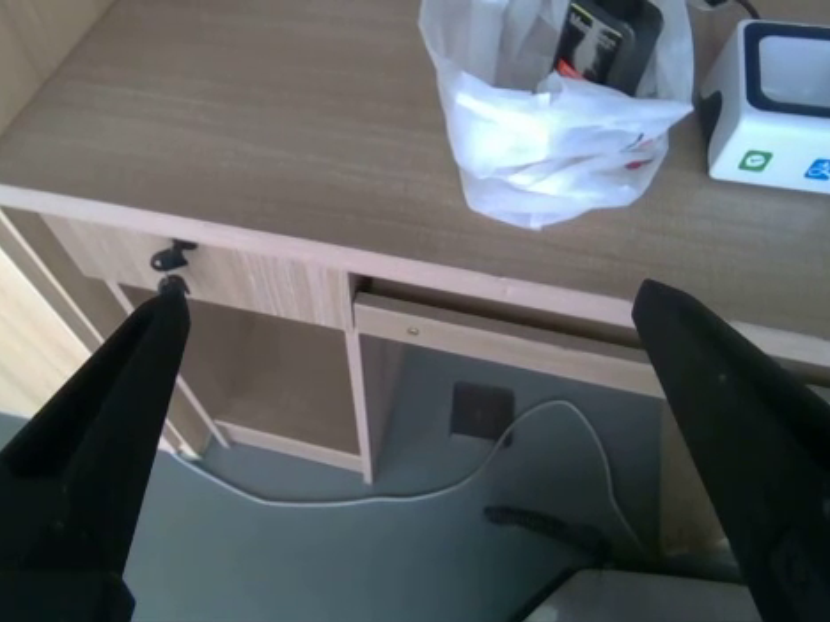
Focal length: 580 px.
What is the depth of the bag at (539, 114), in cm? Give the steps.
Real span ≈ 16.3 cm
Opposite edges: (446, 114), (687, 114)
Span in the image = 687 − 446 = 241 px
Distance = focal length × real span / span in the image = 580 × 16.3 / 241 = 39.2 cm
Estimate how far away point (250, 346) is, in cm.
109.3
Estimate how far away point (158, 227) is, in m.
0.471
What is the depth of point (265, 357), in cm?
108.3
